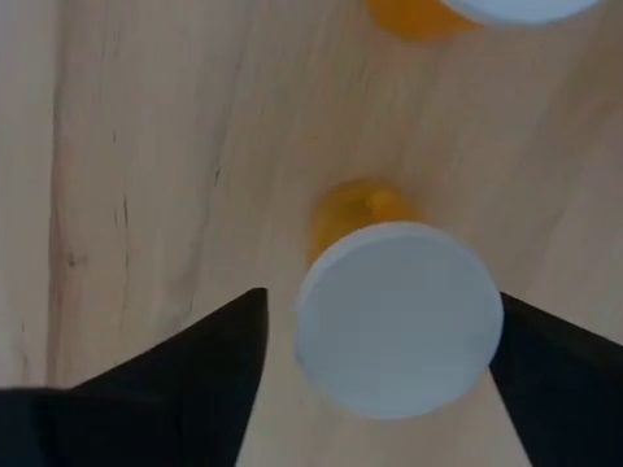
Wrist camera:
Q1. Kindly provide the distance between the spot at pixel <125, 228> and the spot at pixel <515, 335>.
a. 9.5 cm
b. 17.0 cm
c. 5.3 cm
d. 3.0 cm
A1. b

Q2. Estimate the distance from the camera to the spot at pixel <530, 87>.
a. 1.7 cm
b. 3.4 cm
c. 14.0 cm
d. 6.9 cm
A2. c

Q3. How far off is the spot at pixel <530, 87> from the spot at pixel <427, 165>?
a. 1.0 cm
b. 2.1 cm
c. 4.4 cm
A3. c

Q4. Tell me the distance from the viewpoint to the spot at pixel <401, 104>.
a. 28.9 cm
b. 14.1 cm
c. 59.2 cm
A4. b

Q5. What distance is there between the spot at pixel <403, 262> and the spot at pixel <401, 104>?
a. 4.2 cm
b. 14.4 cm
c. 7.8 cm
d. 26.5 cm
A5. c

Q6. Find the distance between the spot at pixel <427, 165> and the camera.
a. 8.7 cm
b. 14.8 cm
A6. b

